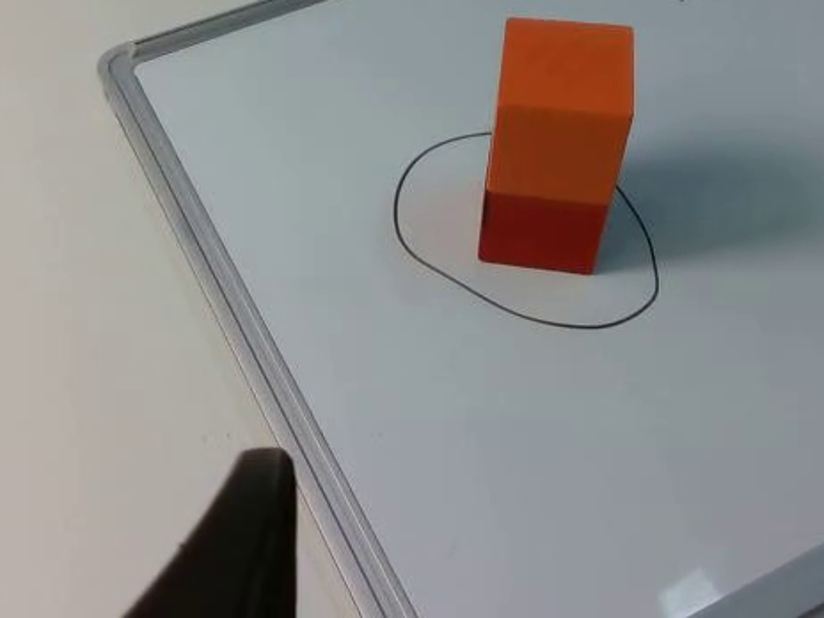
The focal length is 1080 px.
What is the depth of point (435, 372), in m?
0.443
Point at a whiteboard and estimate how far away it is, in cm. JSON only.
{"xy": [700, 457], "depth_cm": 41.5}
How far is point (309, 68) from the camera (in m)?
0.569
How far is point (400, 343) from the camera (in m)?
0.453
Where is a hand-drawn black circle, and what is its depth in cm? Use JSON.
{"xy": [553, 324], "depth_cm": 45.5}
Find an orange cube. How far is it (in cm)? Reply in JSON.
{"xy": [565, 102], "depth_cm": 40.0}
